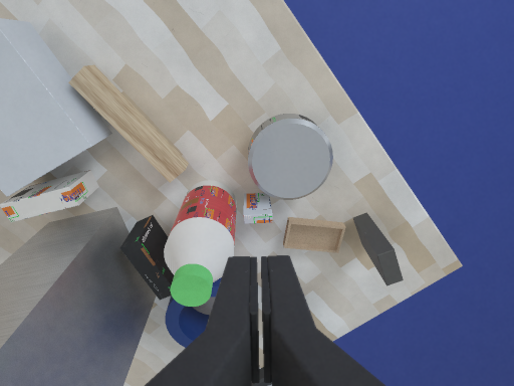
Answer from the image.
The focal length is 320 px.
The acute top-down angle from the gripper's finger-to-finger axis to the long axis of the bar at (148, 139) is 52°.
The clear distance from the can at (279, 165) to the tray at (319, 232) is 37 mm.
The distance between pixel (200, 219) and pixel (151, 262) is 98 mm.
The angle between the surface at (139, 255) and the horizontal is 0°.
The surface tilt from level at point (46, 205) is 0°.
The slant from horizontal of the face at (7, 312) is 90°.
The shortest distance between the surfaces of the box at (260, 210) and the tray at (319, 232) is 32 mm.
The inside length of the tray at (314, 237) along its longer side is 62 mm.
